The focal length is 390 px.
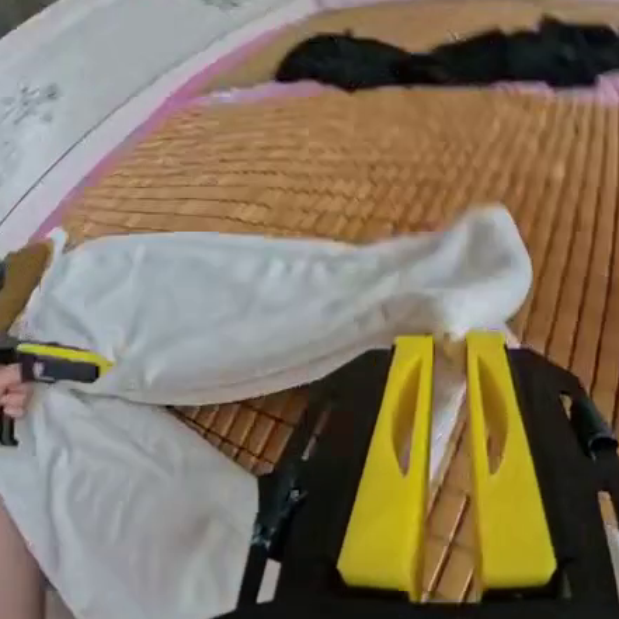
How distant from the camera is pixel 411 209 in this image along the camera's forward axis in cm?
51.3

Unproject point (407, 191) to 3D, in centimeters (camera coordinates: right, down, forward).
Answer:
(13.3, -17.1, 54.0)

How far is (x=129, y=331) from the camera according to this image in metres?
0.54

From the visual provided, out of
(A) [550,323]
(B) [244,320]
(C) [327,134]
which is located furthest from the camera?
(C) [327,134]

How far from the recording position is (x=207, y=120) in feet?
3.55

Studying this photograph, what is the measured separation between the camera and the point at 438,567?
0.824 feet

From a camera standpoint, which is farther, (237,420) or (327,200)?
(327,200)

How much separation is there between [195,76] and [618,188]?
4.995 feet

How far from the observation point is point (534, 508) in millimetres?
57

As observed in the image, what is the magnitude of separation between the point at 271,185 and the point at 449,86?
422 mm

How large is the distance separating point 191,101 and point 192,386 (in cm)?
119.8

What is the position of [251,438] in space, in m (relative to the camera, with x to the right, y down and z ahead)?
(-0.063, 0.128, 0.396)

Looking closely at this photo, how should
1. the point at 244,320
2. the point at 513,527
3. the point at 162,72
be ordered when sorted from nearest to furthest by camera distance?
the point at 513,527 → the point at 244,320 → the point at 162,72

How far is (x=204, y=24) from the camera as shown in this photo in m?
1.37

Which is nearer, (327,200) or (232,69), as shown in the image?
(327,200)

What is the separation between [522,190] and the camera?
1.515 ft

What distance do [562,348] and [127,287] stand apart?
2.000ft

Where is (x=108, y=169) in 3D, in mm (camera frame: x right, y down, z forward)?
(-663, -433, 1186)

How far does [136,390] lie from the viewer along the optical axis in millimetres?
476

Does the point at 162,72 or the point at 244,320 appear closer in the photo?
the point at 244,320

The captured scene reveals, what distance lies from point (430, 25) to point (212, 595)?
1.43m

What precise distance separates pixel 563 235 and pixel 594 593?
0.45 metres

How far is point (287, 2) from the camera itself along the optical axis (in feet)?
5.21
